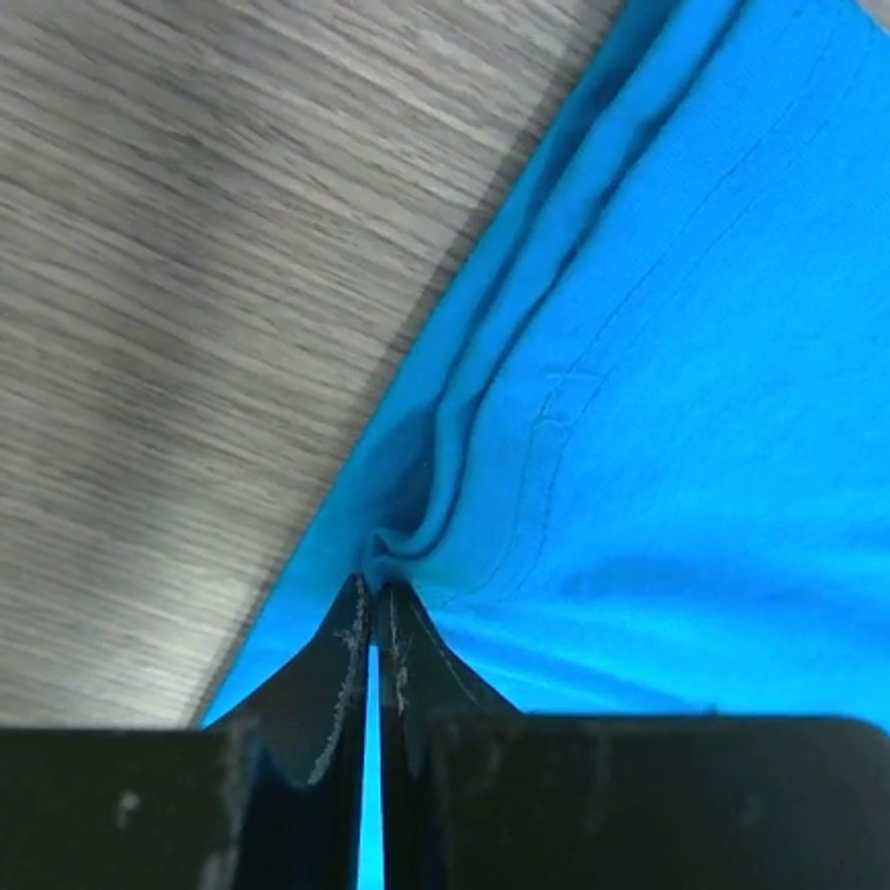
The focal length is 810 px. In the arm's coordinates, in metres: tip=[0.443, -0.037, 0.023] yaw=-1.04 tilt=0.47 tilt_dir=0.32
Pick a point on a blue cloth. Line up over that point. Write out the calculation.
Blue cloth: at (708, 445)
Spot straight below the gripper: (377, 577)
Error right in the picture ≈ 0.062 m
Error up in the picture ≈ 0.026 m
Picture right, in the arm's axes = (cos(yaw), sin(yaw)) = (cos(-1.04), sin(-1.04)) = (0.506, -0.862)
Picture up, in the arm's axes = (-sin(yaw), cos(yaw)) = (0.862, 0.506)
Move = error right · picture right + error up · picture up = 0.062 · (0.506, -0.862) + 0.026 · (0.862, 0.506) = (0.054, -0.040) m
Goal = tip + move = (0.443, -0.037) + (0.054, -0.040) = (0.497, -0.077) m
Distance to move = √(0.054² + (-0.040)²) = 0.067 m
Lined up before the move (within 0.02 m)? 0.067 ≥ 0.02, so no
